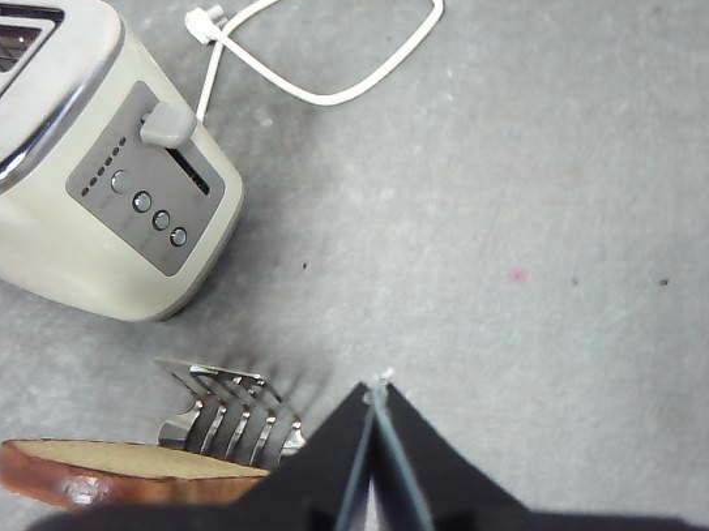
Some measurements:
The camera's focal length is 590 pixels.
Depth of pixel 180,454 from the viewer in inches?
Around 12.2 inches.
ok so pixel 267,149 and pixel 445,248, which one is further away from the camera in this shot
Farther: pixel 267,149
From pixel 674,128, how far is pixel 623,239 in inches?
About 3.9 inches.
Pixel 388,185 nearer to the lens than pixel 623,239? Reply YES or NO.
NO.
